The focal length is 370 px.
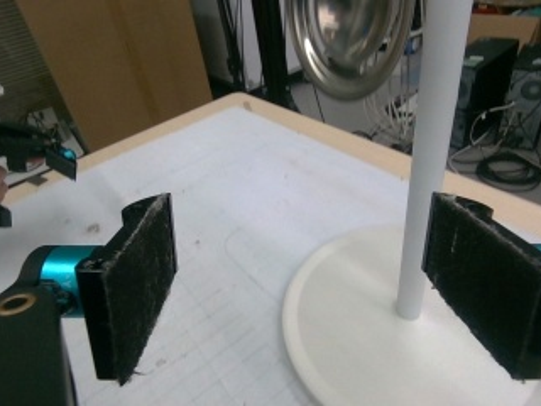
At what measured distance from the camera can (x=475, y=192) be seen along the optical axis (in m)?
0.43

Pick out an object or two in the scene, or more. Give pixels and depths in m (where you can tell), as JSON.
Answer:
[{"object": "pole", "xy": [431, 153], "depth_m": 0.205}, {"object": "ladle bowl", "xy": [352, 38]}]

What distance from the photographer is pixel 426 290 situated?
1.027 ft

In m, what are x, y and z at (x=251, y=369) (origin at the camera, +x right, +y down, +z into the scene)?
(-0.016, 0.133, 0.292)

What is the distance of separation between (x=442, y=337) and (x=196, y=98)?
2.00 m

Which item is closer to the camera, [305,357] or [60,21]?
[305,357]

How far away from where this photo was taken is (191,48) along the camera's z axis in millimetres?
1923

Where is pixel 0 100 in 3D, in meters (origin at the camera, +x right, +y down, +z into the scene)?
(-1.586, -0.602, 2.109)

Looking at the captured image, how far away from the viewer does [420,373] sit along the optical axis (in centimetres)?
26.0

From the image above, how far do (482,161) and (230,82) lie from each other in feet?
5.06

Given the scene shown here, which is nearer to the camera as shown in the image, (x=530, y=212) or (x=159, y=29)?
(x=530, y=212)

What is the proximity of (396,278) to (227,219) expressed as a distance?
0.21 meters

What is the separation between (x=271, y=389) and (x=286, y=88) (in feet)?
4.65

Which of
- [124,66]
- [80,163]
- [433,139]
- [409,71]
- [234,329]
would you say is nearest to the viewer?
[433,139]

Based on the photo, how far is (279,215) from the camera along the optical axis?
438 mm

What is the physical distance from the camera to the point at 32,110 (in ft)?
7.36

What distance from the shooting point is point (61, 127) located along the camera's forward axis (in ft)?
6.91

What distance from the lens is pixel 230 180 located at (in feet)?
1.69
